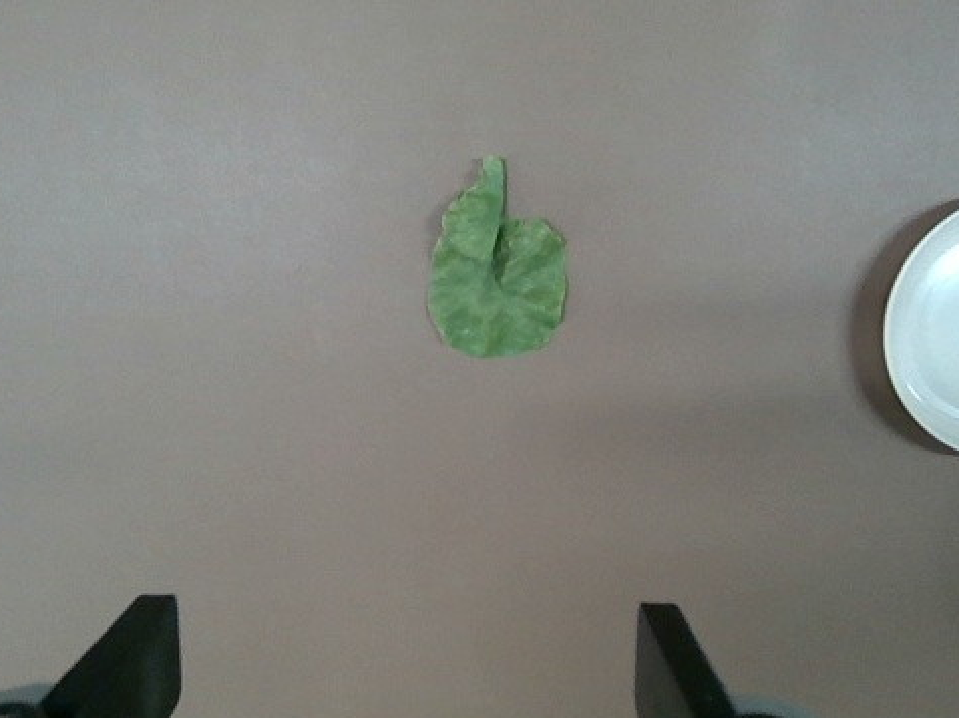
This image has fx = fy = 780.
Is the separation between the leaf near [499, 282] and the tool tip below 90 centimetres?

Yes

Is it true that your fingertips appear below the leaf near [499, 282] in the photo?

Yes

